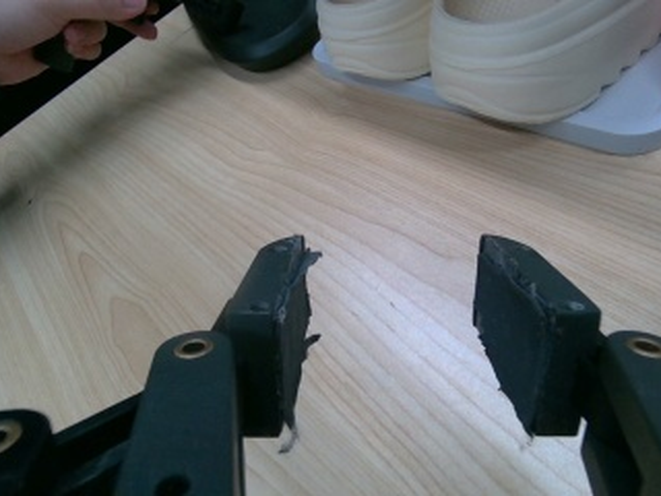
In this picture, how far from the camera is the spot at column 651, row 104, in mm? A rough figure will do. Answer: 197 millimetres
Which has more distance from the camera: the spot at column 250, row 292 or the spot at column 422, row 106? Answer: the spot at column 422, row 106
Is the spot at column 141, row 453 nearer the camera than the spot at column 639, row 143 is? (Y/N) Answer: Y
Say the depth of the spot at column 246, row 474. Measure in mm. A rough figure will do. Answer: 180 millimetres
The spot at column 567, row 408 is less than 100 millimetres from camera, true? (Y/N) Answer: Y
Estimate the true distance between the spot at column 250, row 292 and the spot at column 246, row 474. Measure in mm. A rough figure will do. Answer: 131 millimetres
what is distance between the spot at column 141, row 453 and the spot at column 639, row 143
Measure in mm. A rough figure will do. Answer: 226 millimetres
